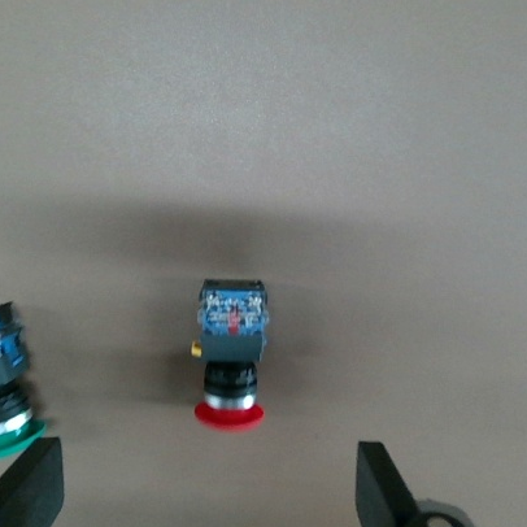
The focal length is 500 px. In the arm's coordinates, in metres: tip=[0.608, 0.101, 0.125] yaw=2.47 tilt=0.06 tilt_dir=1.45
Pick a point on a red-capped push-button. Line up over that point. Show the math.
Red-capped push-button: pixel (231, 347)
Going straight down, the gripper lands at: (218, 354)
Offset right in the picture ≈ 0.008 m
Offset up in the picture ≈ 0.003 m
Picture right, in the arm's axes = (cos(yaw), sin(yaw)) = (cos(2.47), sin(2.47)) = (-0.783, 0.622)
Picture up, in the arm's axes = (-sin(yaw), cos(yaw)) = (-0.622, -0.783)
Move = offset right * picture right + offset up * picture up = 0.008 * (-0.783, 0.622) + 0.003 * (-0.622, -0.783) = (-0.008, 0.003) m
New position = tip + move = (0.608, 0.101) + (-0.008, 0.003) = (0.600, 0.104) m
Distance to move = sqrt((-0.008)^2 + 0.003^2) = 0.009 m
Lined up before moving (within 0.02 m)? 0.009 < 0.02, so yes
